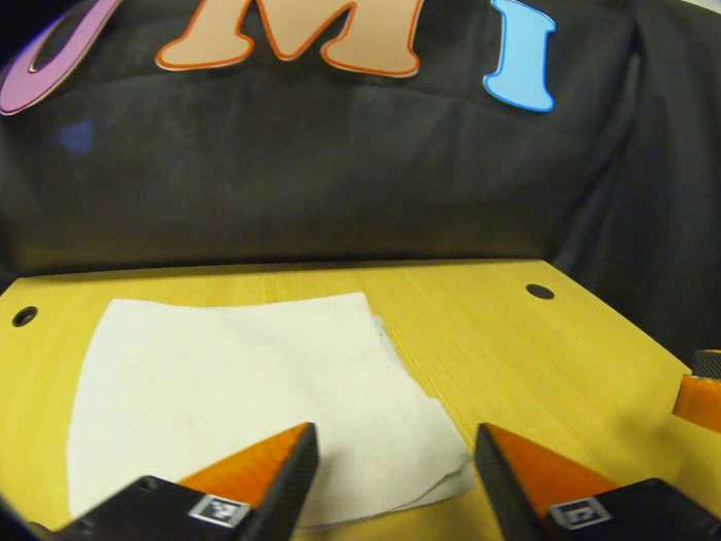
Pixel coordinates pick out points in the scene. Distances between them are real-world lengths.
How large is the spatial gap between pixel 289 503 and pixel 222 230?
0.39 m

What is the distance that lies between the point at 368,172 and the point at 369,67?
0.16 m

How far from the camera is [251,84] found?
0.30 metres

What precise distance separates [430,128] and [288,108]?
0.589 ft

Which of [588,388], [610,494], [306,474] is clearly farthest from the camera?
[588,388]

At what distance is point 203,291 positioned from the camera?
1.336ft

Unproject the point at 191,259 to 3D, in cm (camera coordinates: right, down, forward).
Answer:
(-23.9, -2.2, 42.0)

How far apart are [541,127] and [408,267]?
329mm

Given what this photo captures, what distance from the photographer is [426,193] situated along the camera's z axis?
44.0 centimetres

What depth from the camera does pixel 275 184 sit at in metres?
0.39

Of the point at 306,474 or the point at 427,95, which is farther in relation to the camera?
the point at 427,95

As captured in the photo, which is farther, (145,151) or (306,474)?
(145,151)

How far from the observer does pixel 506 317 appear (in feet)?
1.29

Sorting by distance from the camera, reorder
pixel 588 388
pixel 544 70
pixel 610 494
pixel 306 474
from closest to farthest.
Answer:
pixel 610 494 < pixel 306 474 < pixel 588 388 < pixel 544 70

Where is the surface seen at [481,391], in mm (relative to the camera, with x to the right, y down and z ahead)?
(110, 126, 269)

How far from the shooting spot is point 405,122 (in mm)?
374

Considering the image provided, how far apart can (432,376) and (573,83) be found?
0.54 metres

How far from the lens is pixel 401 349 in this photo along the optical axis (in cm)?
32.2

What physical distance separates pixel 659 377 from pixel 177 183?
2.196 feet

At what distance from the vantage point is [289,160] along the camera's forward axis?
1.229 feet

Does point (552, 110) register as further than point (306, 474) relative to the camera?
Yes

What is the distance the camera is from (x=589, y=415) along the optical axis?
8.97 inches

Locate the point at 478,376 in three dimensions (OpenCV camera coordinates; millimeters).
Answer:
(113, 116, 289)
